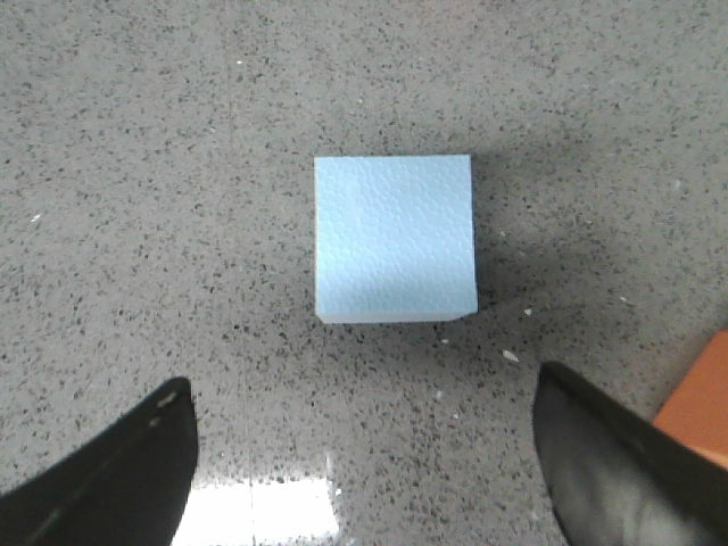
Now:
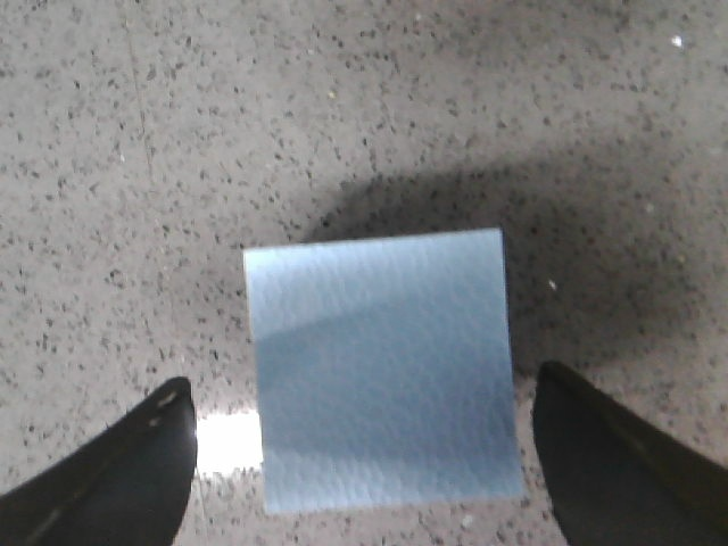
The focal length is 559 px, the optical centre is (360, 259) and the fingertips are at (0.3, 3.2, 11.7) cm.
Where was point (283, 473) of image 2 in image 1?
[329, 291]
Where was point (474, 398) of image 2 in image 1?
[450, 252]
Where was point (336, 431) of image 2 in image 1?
[363, 267]
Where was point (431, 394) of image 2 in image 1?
[423, 248]
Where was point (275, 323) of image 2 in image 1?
[331, 201]
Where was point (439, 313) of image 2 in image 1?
[430, 201]
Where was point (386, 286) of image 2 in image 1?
[399, 183]
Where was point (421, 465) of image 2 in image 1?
[415, 289]
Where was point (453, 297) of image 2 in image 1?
[438, 192]
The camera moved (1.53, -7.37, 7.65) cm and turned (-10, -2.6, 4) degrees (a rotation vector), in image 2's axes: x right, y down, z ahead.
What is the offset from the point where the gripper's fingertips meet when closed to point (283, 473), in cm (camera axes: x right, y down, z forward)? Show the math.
Match in image 1: (329, 291)
Lens distortion: small
Corrected for the turn = (329, 291) rotated by (10, 2.6, -4) degrees = (353, 194)
Parallax in y = 194 - 473 = -279 px
Pixels from centre = 194 - 259 = -65 px
Depth = (focal length * move down - pixels from centre * move ahead) / parallax = (559 * (-7.37) - (-65) * 7.65) / (-279) = (-4119.83 - (-497.25)) / (-279) = -3622.58 / (-279) = 13.0 cm
Right of the camera = (x - centre x) * depth / focal length = (283 - 360) * 13.0 / 559 = -1.8 cm
Down from the camera = (y - centre y) * depth / focal length = (473 - 259) * 13.0 / 559 = 5.0 cm
Offset = (right, down, depth) - fingertips = (-1.8, 5.0, 13.0) - (0.3, 3.2, 11.7) = (-2.1, 1.8, 1.3) cm
Would the fingertips close on that exact spot? no
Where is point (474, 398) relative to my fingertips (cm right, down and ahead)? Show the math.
Match in image 1: (450, 252)
Lens distortion: small
Corrected for the turn = (450, 252) rotated by (10, 2.6, -4) degrees = (474, 145)
Parallax in y = 145 - 398 = -253 px
Pixels from centre = 145 - 259 = -114 px
Depth = (focal length * move down - pixels from centre * move ahead) / parallax = (559 * (-7.37) - (-114) * 7.65) / (-253) = (-4119.83 - (-872.1)) / (-253) = -3247.73 / (-253) = 12.8 cm
Right of the camera = (x - centre x) * depth / focal length = (474 - 360) * 12.8 / 559 = 2.6 cm
Down from the camera = (y - centre y) * depth / focal length = (398 - 259) * 12.8 / 559 = 3.2 cm
Offset = (right, down, depth) - fingertips = (2.6, 3.2, 12.8) - (0.3, 3.2, 11.7) = (2.3, 0.0, 1.1) cm
Would the fingertips close on that exact spot? maybe
